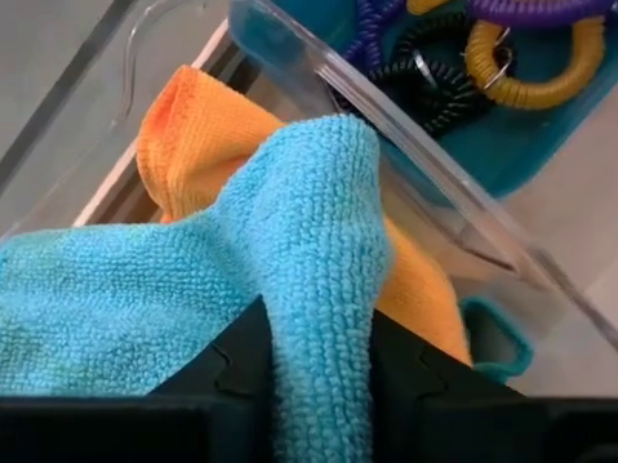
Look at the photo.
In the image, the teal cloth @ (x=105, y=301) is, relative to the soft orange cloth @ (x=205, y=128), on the left.
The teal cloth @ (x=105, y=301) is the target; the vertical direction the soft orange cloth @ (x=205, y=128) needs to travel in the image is down.
